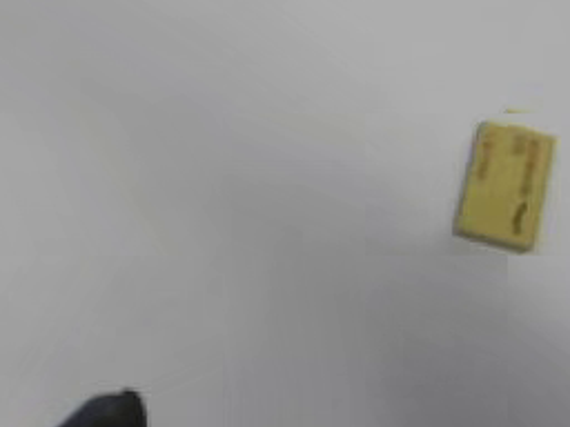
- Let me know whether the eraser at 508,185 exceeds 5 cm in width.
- No
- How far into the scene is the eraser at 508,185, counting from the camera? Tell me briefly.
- Close to 29.0 cm.
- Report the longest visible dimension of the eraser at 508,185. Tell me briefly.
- Roughly 3.4 cm.
